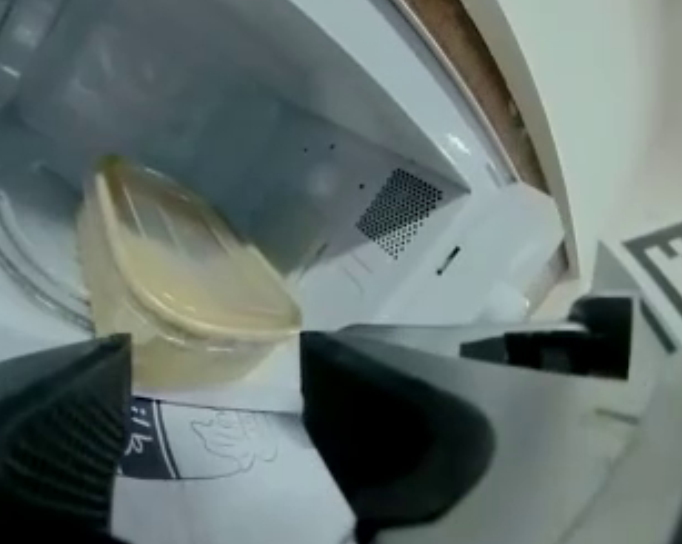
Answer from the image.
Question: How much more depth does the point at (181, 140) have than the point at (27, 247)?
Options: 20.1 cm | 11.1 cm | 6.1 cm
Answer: 20.1 cm

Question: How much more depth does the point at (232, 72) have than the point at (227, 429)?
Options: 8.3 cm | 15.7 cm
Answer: 8.3 cm

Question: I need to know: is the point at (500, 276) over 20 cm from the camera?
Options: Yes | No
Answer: Yes

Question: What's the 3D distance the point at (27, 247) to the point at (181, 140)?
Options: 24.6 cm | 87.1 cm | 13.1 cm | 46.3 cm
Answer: 24.6 cm

